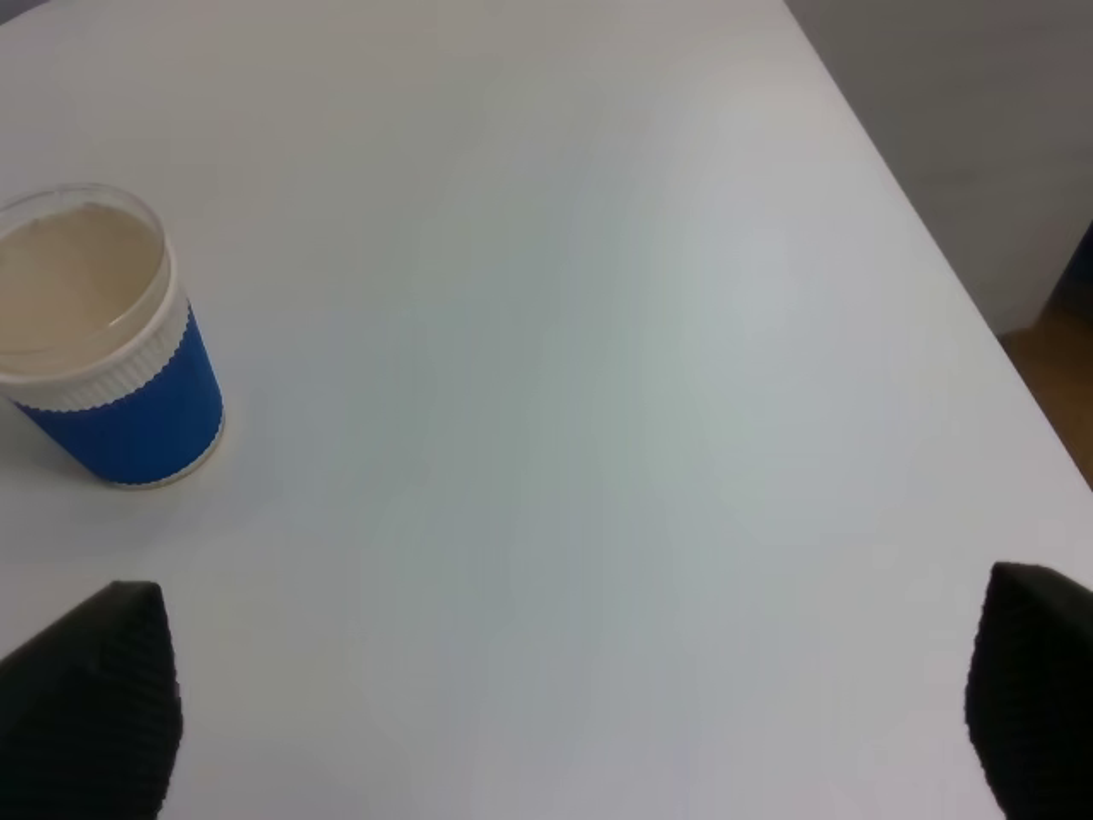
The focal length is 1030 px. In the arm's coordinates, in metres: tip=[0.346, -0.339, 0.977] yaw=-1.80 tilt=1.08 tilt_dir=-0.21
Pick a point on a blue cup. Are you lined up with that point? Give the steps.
Blue cup: at (108, 342)
Spot straight below the gripper: below the picture
Offset right in the picture ≈ -0.149 m
Offset up in the picture ≈ 0.179 m
Picture right, in the arm's axes = (cos(yaw), sin(yaw)) = (cos(-1.80), sin(-1.80)) = (-0.227, -0.974)
Picture up, in the arm's axes = (-sin(yaw), cos(yaw)) = (0.974, -0.227)
Move = offset right · picture right + offset up · picture up = -0.149 · (-0.227, -0.974) + 0.179 · (0.974, -0.227) = (0.208, 0.104) m
Target = tip + move = (0.346, -0.339) + (0.208, 0.104) = (0.554, -0.235) m
Distance to move = √(0.208² + 0.104²) = 0.233 m
Lined up (within 0.02 m)? 0.233 ≥ 0.02, so no
